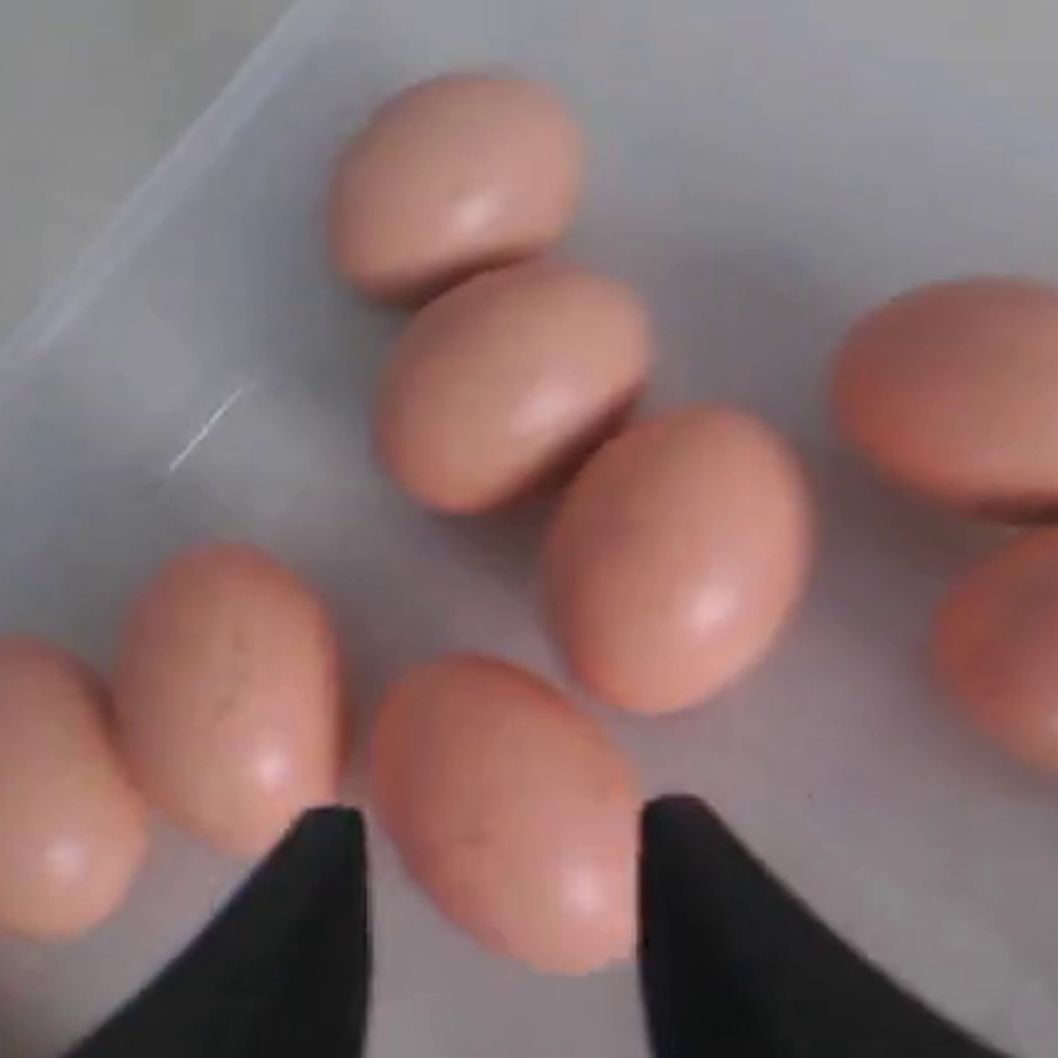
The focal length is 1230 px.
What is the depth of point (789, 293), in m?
0.26
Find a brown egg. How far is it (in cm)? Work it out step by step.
Location: (679, 535)
Edges: (570, 663), (787, 446)
Apparent size = sqrt((787 - 570)^2 + (663 - 446)^2) = 307 px
Real size ≈ 5.3 cm
Distance = focal length * real size / apparent size = 1230 * 5.3 / 307 = 21.2 cm
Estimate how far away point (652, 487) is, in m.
0.20
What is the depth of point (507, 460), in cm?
21.7
